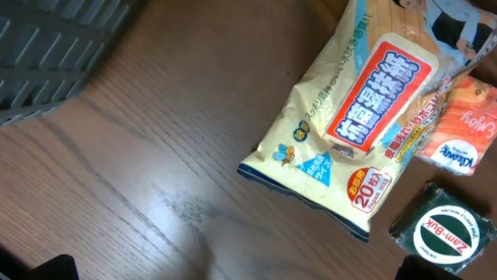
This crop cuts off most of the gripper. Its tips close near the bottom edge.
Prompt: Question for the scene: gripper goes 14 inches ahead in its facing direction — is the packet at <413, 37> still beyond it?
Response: nope

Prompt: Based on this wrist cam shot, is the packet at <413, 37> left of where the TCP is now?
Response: nope

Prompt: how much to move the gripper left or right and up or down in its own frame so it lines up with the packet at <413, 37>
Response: 5.2 inches right, then 1.8 inches up

